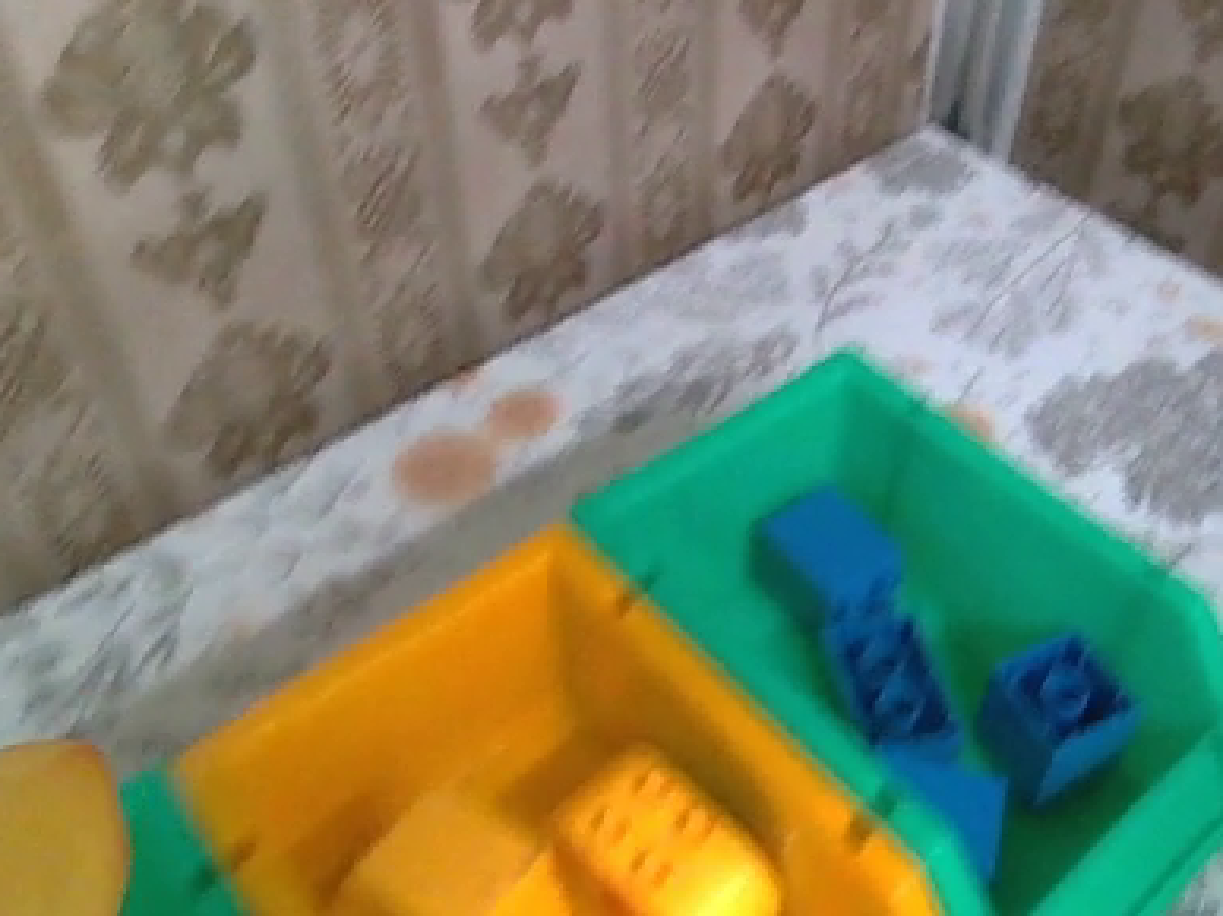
> Judging by the image, how wide do you think the small blue plastic lego brick at x=1060, y=718 is (inches)?
1.7
> distance camera the orange bin at x=532, y=860
(Unit: inches)
11.7
> how far away is the small blue plastic lego brick at x=1060, y=718 from the camera in this shot
(Unit: inches)
14.2
> Can you measure the small blue plastic lego brick at x=1060, y=718 to the orange bin at x=532, y=860 (inches)?
6.3
